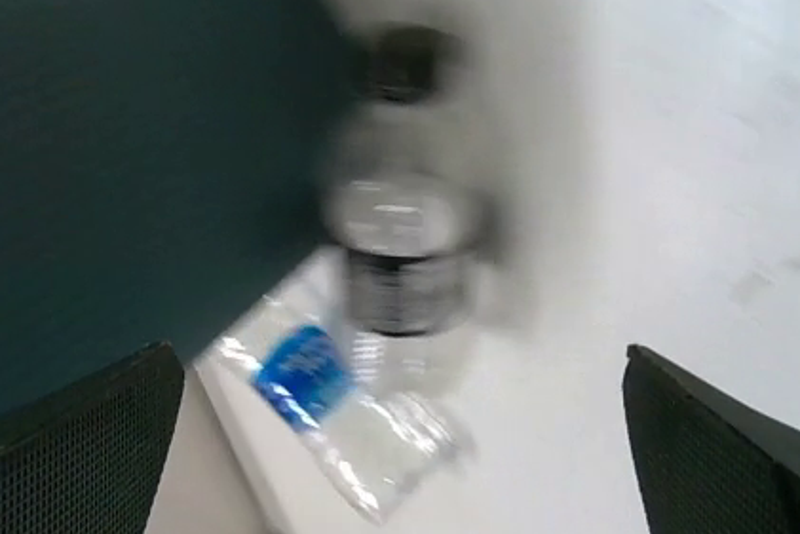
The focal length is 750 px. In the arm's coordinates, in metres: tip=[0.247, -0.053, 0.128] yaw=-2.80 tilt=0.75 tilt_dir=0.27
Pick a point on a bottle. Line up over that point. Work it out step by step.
Bottle: at (401, 208)
Where the gripper would land: (706, 102)
Offset right in the image ≈ -0.075 m
Offset up in the image ≈ -0.056 m
Image right, in the arm's axes = (cos(yaw), sin(yaw)) = (cos(-2.80), sin(-2.80)) = (-0.942, -0.335)
Image up, in the arm's axes = (-sin(yaw), cos(yaw)) = (0.335, -0.942)
Move = offset right × image right + offset up × image up = -0.075 × (-0.942, -0.335) + (-0.056) × (0.335, -0.942) = (0.052, 0.078) m
Target = tip + move = (0.247, -0.053) + (0.052, 0.078) = (0.299, 0.025) m
Distance to move = √(0.052² + 0.078²) = 0.094 m
Lined up to begin with (within 0.02 m)? 0.094 ≥ 0.02, so no
